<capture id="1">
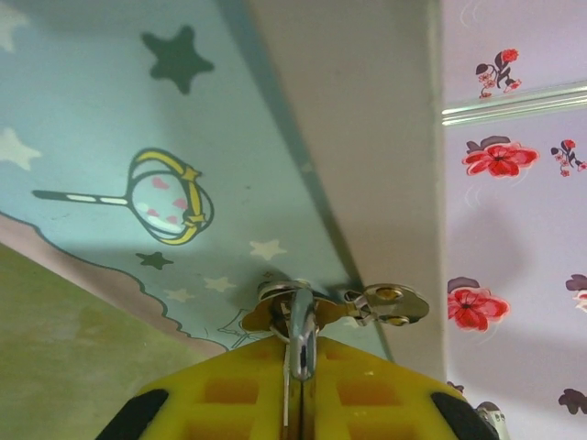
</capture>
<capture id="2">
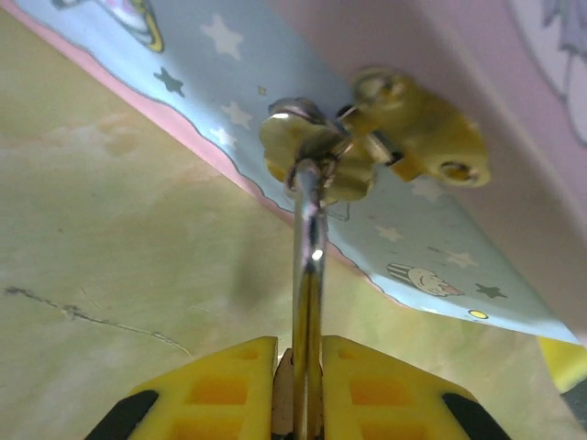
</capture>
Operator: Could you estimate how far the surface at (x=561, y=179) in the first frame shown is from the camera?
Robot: about 606 mm
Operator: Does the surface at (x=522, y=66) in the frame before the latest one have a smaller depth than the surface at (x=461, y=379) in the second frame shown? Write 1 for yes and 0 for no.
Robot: 0
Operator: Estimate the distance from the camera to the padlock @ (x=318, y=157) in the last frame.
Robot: about 63 mm
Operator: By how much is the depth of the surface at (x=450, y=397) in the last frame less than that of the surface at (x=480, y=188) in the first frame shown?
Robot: 585 mm
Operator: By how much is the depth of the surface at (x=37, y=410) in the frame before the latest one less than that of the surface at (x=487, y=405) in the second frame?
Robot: 80 mm
